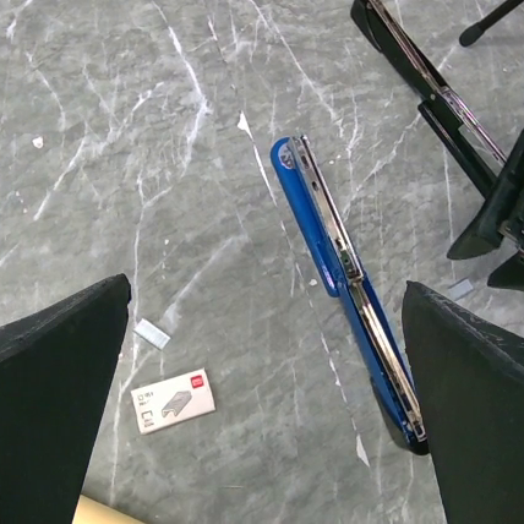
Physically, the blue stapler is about 289 millimetres in length.
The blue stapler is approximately 30 millimetres in width.
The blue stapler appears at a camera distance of 394 millimetres.
